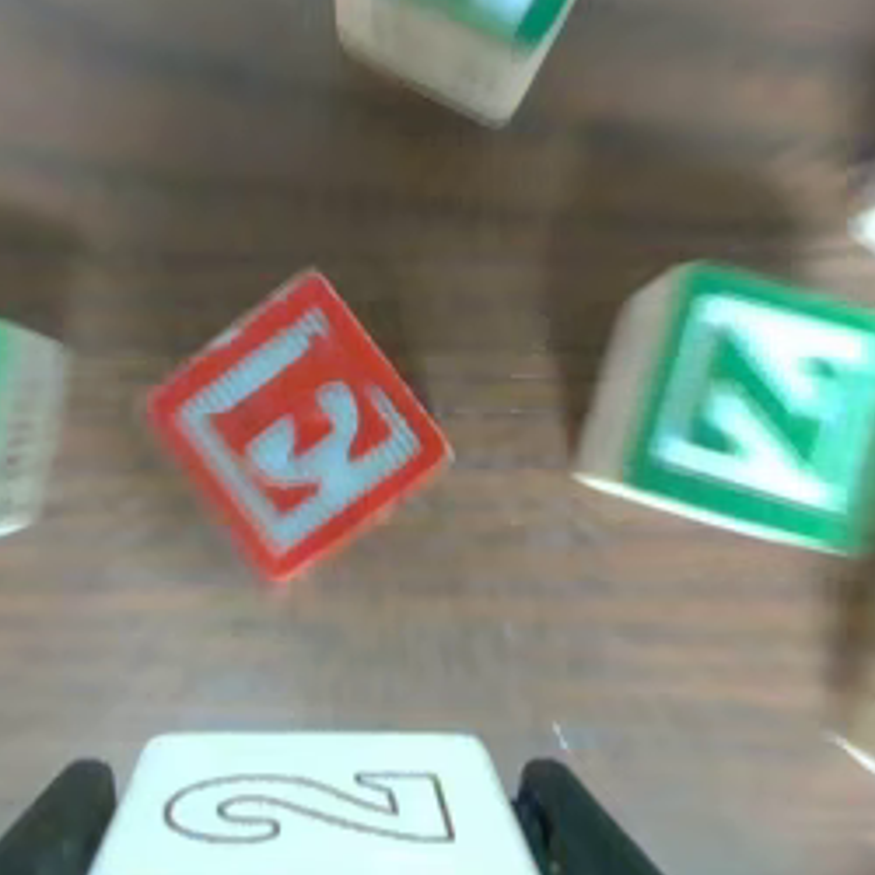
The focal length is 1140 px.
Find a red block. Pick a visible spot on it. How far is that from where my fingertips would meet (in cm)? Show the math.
Where the fingertips would meet: at (283, 831), depth ~ 9.5 cm
Red block: at (299, 432), depth ~ 14.3 cm
Ahead = object depth - fingertip depth = 14.3 - 9.5 = 4.8 cm
Right of the fingertips ~ 0.1 cm
Down from the fingertips ~ -3.3 cm
Distance = sqrt(ahead**2 + right**2 + down**2) = sqrt(4.8**2 + 0.1**2 + (-3.3)**2) = 5.8 cm
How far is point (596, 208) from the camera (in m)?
0.174
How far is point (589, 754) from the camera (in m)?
0.171
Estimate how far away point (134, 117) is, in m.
0.179
